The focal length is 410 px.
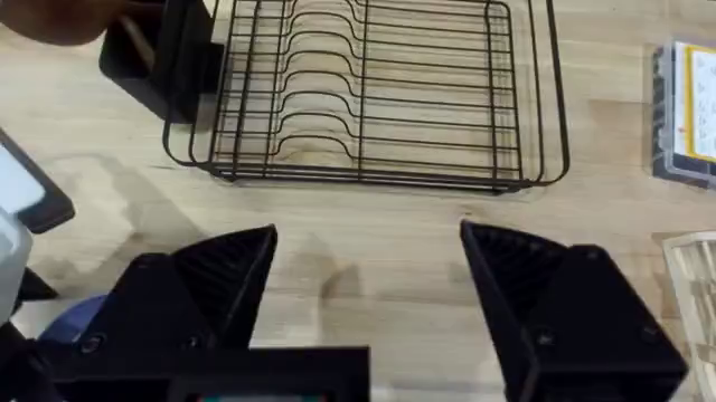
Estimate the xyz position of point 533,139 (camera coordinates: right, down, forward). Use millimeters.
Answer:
(214, -71, 515)

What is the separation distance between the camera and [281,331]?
0.439m

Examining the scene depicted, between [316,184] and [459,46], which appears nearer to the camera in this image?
[316,184]

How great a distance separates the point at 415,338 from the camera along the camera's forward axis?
0.442 meters

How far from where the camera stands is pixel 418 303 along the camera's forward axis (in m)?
0.453

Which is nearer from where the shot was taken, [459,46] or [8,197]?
[8,197]

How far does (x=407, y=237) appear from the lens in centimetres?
47.3

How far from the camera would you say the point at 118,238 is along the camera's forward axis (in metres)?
0.459

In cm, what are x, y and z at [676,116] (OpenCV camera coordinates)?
(37.7, -9.5, 49.1)

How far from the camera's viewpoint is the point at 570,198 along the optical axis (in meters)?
0.494

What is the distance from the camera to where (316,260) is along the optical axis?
46.1 centimetres

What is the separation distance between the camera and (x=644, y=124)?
526mm

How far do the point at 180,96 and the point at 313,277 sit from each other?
0.787 ft

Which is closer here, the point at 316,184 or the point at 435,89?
the point at 316,184

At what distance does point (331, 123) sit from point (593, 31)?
1.269ft

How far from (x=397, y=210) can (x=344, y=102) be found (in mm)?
155

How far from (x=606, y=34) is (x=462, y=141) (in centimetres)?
27.0

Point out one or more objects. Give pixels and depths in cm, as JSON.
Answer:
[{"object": "rack", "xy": [369, 95], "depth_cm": 52.2}]
